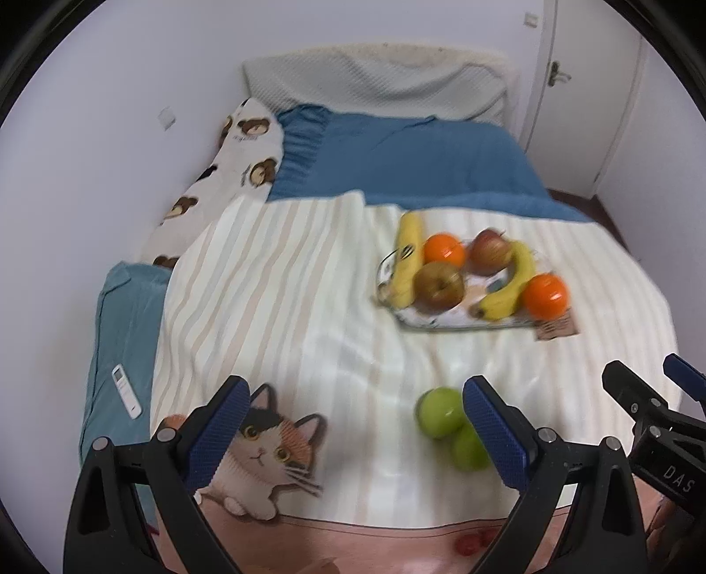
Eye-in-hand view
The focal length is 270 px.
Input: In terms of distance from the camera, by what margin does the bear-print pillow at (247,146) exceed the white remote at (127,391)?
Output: 46.5 centimetres farther.
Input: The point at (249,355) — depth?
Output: 29.0 centimetres, roughly.
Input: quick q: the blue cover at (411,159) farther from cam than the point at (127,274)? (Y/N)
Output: Y
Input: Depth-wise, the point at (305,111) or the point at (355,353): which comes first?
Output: Pretty sure it's the point at (355,353).
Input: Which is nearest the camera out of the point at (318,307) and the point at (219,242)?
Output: The point at (318,307).
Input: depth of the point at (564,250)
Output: Around 34.3 centimetres.
